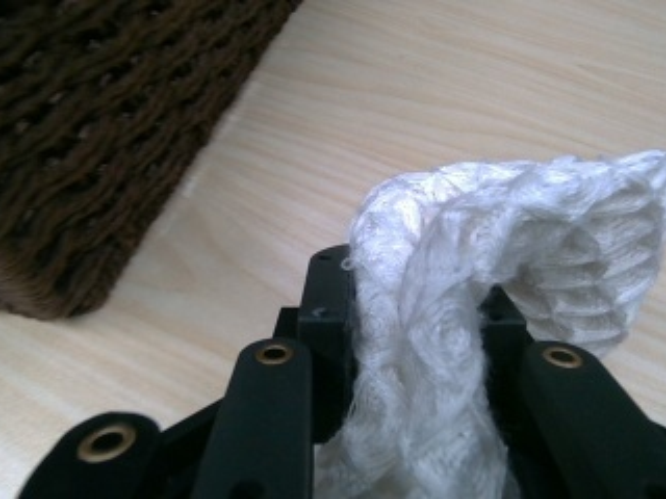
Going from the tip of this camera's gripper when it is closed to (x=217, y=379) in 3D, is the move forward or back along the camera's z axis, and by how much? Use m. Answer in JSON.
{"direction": "forward", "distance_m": 0.019}

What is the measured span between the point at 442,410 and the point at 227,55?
0.550 ft

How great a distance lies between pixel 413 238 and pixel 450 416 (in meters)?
0.03

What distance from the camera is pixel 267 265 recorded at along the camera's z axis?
0.502 ft

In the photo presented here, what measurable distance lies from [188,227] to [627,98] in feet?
0.66

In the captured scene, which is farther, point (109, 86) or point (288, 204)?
point (288, 204)

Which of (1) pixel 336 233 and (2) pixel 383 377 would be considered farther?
(1) pixel 336 233

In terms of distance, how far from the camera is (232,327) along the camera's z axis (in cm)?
14.0

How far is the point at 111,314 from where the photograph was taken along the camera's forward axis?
0.467 feet

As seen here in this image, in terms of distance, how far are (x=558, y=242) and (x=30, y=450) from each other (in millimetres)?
139

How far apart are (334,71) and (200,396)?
0.15 m

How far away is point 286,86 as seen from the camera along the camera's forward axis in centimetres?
20.5

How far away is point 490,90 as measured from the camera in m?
0.21

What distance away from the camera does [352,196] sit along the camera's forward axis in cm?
17.0

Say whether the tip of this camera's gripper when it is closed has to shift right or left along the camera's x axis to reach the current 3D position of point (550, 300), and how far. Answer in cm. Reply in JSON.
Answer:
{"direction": "right", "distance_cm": 3.4}

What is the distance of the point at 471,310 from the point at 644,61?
22.2 cm

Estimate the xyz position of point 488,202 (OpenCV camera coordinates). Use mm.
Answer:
(27, -8, 78)

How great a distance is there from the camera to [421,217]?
8.9cm

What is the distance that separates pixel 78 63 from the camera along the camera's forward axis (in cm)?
12.2

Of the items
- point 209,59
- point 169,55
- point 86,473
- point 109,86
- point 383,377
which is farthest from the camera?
point 209,59

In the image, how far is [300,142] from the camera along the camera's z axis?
0.18 metres

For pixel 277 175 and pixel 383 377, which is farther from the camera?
pixel 277 175

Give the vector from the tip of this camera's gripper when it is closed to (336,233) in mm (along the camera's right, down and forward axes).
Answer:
(-11, -12, 48)

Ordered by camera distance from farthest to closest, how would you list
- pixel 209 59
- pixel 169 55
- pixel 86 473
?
pixel 209 59 > pixel 169 55 > pixel 86 473

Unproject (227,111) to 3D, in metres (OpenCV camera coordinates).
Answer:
(-0.045, -0.059, 0.196)

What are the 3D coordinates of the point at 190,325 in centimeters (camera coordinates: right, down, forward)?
(-4.4, 2.3, 14.0)

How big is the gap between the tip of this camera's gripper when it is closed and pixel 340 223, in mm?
54
